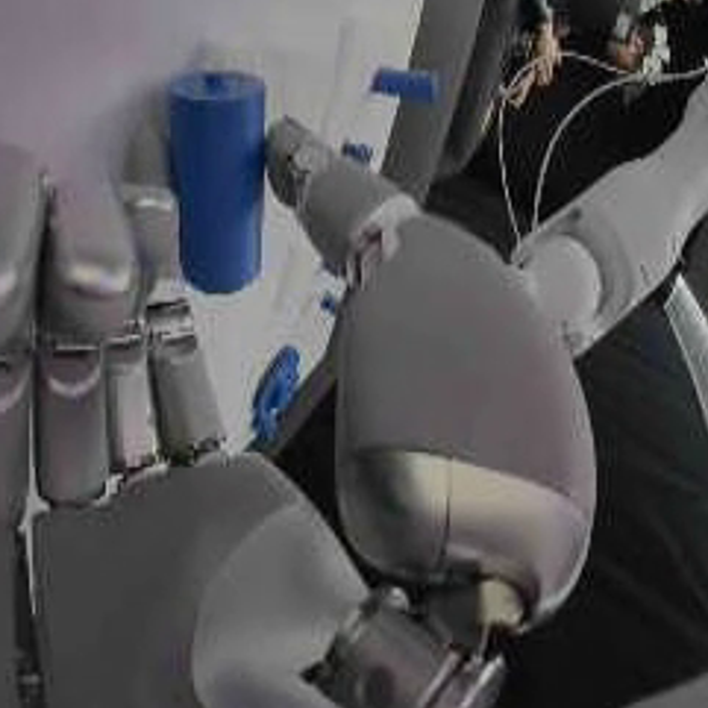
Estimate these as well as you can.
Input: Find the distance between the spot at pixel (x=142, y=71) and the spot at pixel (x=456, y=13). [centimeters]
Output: 47.7 cm.
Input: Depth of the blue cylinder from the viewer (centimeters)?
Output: 11.6 cm.
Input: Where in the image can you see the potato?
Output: Potato not found.
